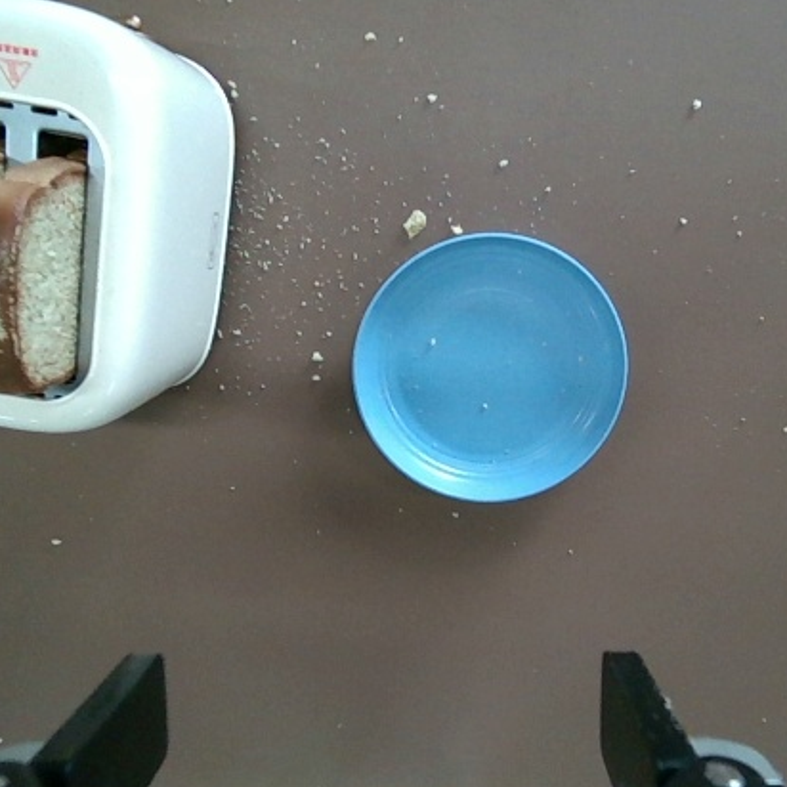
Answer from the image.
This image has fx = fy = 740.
**Question:** Does the blue plate at (x=491, y=352) measure less than 0.1 m in width?
**Answer:** no

**Question:** relative to the slice, is the toaster down or up in the photo
**Answer:** up

**Question:** The slice is the target. Which way does the blue plate at (x=491, y=352) have to move in the image to reach it, right or left?
**Answer:** left

**Question:** To bring the blue plate at (x=491, y=352) over to the toaster, does the robot need to move it down or up in the image?
**Answer:** up

